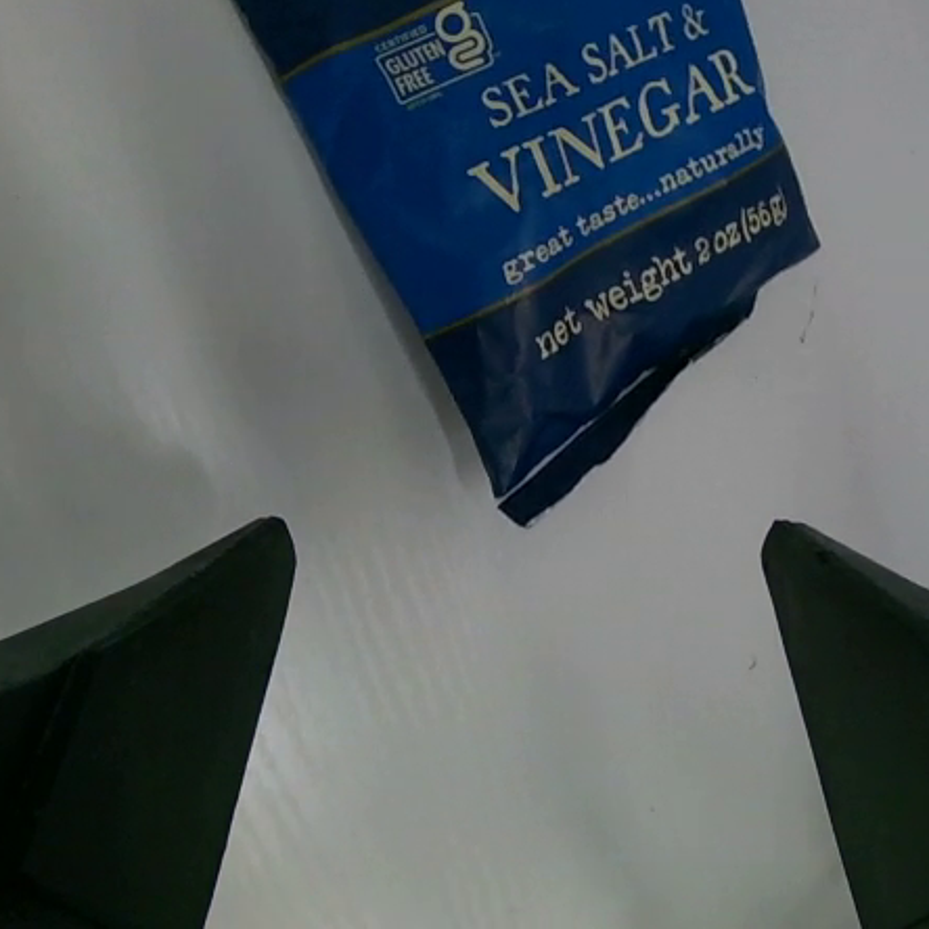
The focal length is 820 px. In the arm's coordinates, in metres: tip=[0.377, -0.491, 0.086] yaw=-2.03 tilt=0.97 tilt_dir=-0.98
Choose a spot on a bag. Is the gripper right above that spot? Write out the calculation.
Bag: pixel (528, 101)
Spot straight below the gripper: (365, 493)
Error right in the image ~ 0.025 m
Error up in the image ~ 0.095 m
Image right, in the arm's axes = (cos(yaw), sin(yaw)) = (cos(-2.03), sin(-2.03)) = (-0.443, -0.896)
Image up, in the arm's axes = (-sin(yaw), cos(yaw)) = (0.896, -0.443)
Move = error right * image right + error up * image up = 0.025 * (-0.443, -0.896) + 0.095 * (0.896, -0.443) = (0.074, -0.064) m
Goal = tip + move = (0.377, -0.491) + (0.074, -0.064) = (0.451, -0.555) m
Distance to move = sqrt(0.074**2 + (-0.064)**2) = 0.098 m
Lined up (within 0.02 m)? 0.098 >= 0.02, so no
